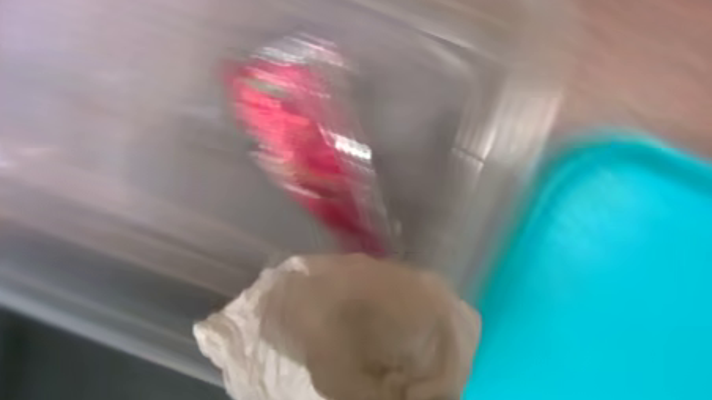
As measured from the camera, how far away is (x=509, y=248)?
278mm

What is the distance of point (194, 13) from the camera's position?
297 millimetres

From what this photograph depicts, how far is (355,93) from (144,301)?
17.7cm

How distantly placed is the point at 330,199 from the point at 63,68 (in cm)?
17.0

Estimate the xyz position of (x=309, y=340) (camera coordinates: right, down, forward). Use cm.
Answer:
(-0.8, 2.5, 9.2)

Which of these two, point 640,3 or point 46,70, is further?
point 46,70

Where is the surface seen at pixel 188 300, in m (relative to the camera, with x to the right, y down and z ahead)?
(-0.099, 0.060, 0.313)

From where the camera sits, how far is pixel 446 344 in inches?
3.17

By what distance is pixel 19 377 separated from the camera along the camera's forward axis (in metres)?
0.34

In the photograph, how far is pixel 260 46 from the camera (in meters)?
0.29

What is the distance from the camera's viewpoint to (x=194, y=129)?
0.30 m

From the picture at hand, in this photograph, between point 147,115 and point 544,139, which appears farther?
point 147,115

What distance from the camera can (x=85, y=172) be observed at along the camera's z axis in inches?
12.49

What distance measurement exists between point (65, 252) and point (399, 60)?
0.23 m

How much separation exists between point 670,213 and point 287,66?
8.78 inches

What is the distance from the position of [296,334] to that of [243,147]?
0.22 metres

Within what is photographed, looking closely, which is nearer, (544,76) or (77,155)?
(544,76)

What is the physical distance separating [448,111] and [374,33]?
57 mm

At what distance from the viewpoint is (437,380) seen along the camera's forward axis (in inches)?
3.17

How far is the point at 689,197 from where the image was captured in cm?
25.7

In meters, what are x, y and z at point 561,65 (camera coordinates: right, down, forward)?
(0.109, -0.072, 0.266)
